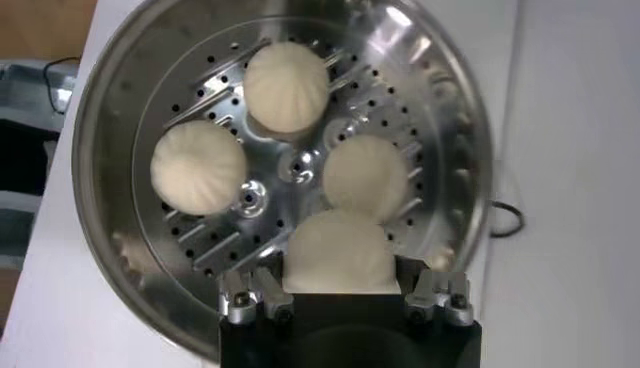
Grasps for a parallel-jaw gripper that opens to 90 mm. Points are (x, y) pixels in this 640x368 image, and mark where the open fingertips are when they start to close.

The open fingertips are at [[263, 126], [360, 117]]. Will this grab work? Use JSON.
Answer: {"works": false, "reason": "slips"}

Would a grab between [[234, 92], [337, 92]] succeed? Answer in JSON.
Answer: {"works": true}

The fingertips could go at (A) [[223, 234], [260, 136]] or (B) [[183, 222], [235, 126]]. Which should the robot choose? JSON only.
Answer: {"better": "B", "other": "slips"}

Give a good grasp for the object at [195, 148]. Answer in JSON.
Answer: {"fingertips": [[175, 218], [231, 123]]}

